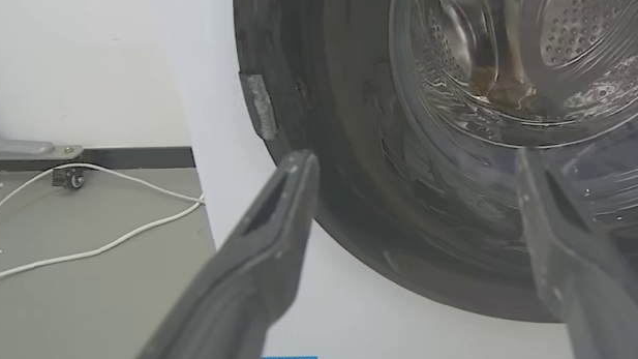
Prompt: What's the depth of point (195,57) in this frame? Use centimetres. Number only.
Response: 37.5

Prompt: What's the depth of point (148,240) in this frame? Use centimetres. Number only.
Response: 101.3

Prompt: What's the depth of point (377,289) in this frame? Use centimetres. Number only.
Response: 48.6

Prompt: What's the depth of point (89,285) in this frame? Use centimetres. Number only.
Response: 93.2

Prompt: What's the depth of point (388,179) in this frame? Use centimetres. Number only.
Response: 38.9

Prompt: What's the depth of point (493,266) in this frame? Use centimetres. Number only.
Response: 41.7

